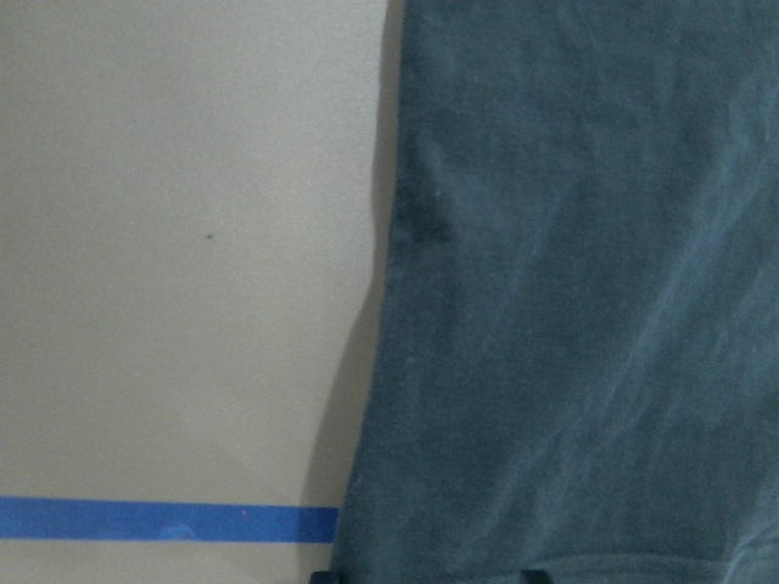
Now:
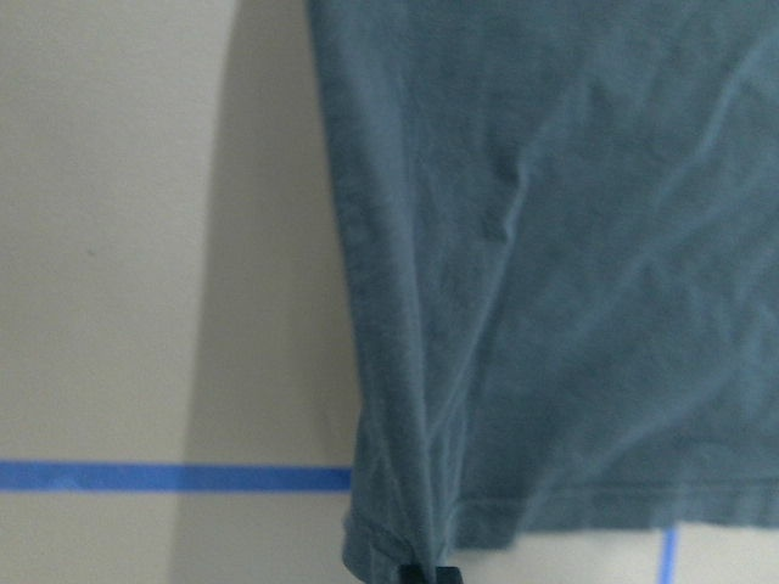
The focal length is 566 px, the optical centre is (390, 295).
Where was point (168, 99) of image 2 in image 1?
[301, 43]
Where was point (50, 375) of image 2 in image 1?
[157, 392]
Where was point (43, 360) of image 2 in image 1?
[149, 374]
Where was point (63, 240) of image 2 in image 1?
[175, 222]
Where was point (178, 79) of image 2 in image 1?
[313, 19]
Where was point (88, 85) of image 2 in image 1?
[206, 25]
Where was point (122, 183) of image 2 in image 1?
[245, 150]
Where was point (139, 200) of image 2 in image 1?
[265, 172]
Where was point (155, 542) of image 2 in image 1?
out of view
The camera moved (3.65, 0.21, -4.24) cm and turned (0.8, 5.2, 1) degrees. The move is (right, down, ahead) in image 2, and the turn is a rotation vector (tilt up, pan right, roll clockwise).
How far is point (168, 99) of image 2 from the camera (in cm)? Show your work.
Same point in image 1: (301, 43)
Lens distortion: small
Corrected for the turn = (301, 43) rotated by (-0.8, -5.2, -1) degrees = (244, 50)
Shift in x = 244 - 168 = 76 px
Pixels from centre = 244 - 390 = -146 px
Depth = (focal length * move right - pixels from centre * move ahead) / shift = (566 * 3.65 - (-146) * (-4.24)) / 76 = (2065.9 - 619.04) / 76 = 1446.86 / 76 = 19.0 cm
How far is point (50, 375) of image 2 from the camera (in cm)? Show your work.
Same point in image 1: (157, 392)
Lens distortion: small
Corrected for the turn = (157, 392) rotated by (-0.8, -5.2, -1) degrees = (96, 409)
Shift in x = 96 - 50 = 46 px
Pixels from centre = 96 - 390 = -294 px
Depth = (focal length * move right - pixels from centre * move ahead) / shift = (566 * 3.65 - (-294) * (-4.24)) / 46 = (2065.9 - 1246.56) / 46 = 819.34 / 46 = 17.8 cm
